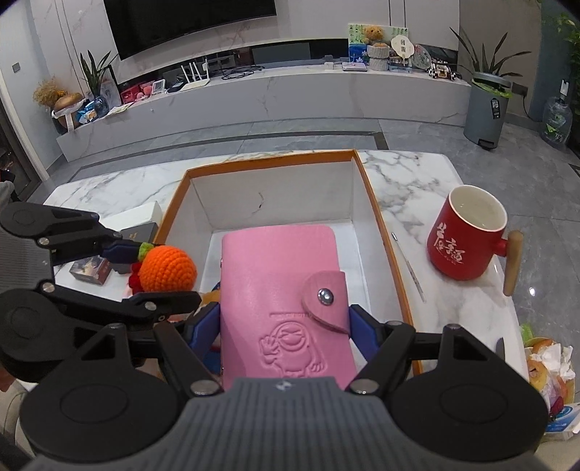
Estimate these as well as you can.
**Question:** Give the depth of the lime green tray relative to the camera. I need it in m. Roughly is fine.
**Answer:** No lime green tray visible.

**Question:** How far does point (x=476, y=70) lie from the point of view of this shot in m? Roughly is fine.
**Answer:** 1.14

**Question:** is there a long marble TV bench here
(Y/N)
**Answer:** Y.

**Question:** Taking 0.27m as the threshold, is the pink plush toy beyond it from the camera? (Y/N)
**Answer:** Not in frame.

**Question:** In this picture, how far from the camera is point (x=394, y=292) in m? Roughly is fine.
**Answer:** 0.20

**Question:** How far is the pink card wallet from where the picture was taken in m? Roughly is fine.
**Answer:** 0.13

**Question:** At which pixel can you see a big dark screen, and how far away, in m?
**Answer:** (x=189, y=21), 1.25m

